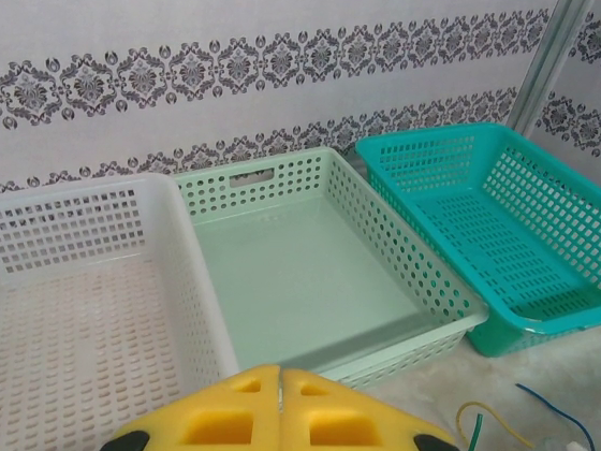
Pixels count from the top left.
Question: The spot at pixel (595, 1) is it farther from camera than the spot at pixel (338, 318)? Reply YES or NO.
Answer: YES

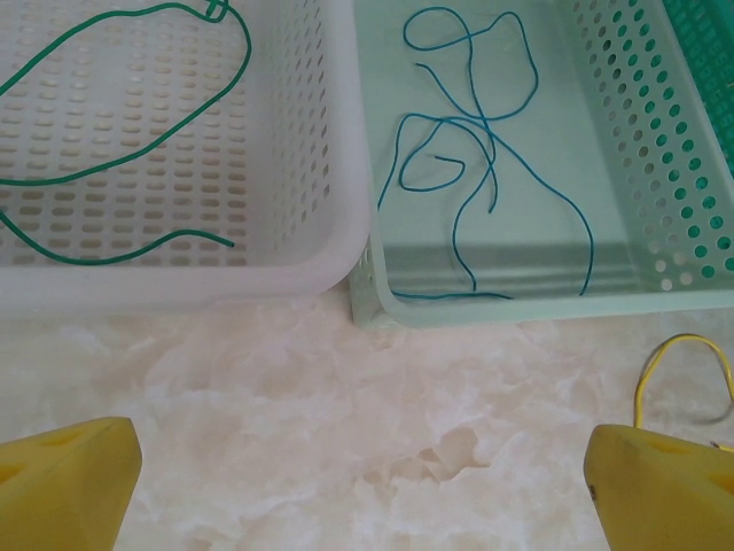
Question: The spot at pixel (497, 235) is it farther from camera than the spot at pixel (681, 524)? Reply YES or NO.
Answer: YES

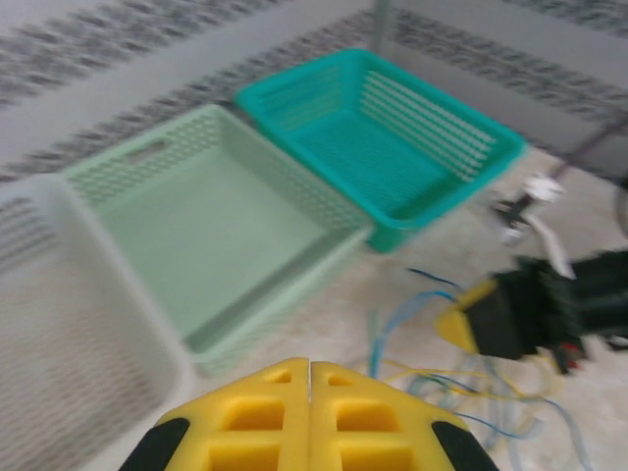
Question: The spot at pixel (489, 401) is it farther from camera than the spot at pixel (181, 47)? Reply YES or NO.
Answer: NO

